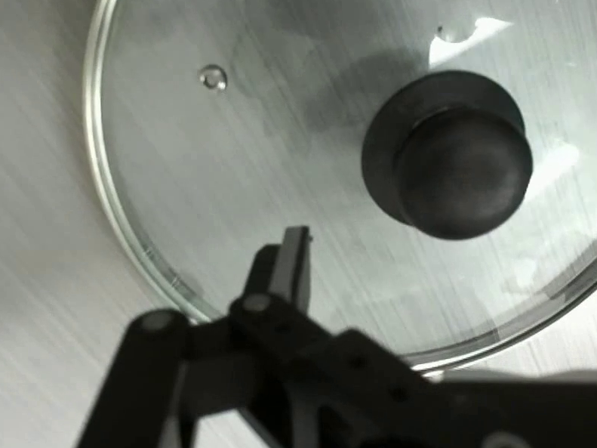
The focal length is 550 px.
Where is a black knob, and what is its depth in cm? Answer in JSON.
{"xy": [446, 162], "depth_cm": 17.9}
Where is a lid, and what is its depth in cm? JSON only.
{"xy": [362, 65], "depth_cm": 21.7}
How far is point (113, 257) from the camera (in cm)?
23.4
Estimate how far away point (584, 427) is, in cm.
8.7
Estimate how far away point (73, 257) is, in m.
0.231
